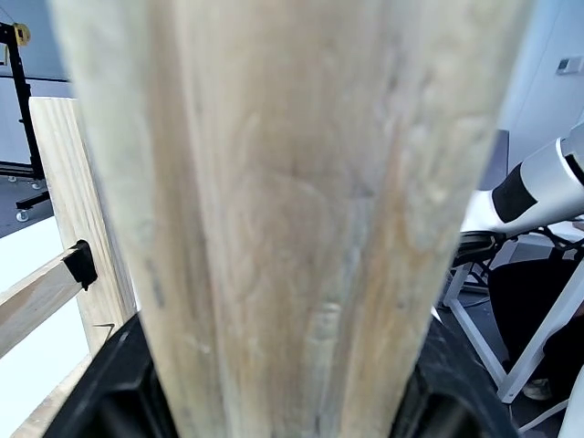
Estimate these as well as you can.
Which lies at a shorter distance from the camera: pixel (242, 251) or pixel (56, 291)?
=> Pixel (242, 251).
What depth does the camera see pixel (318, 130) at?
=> Approx. 3.9 centimeters.
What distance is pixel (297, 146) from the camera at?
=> Approx. 4.0 centimeters.
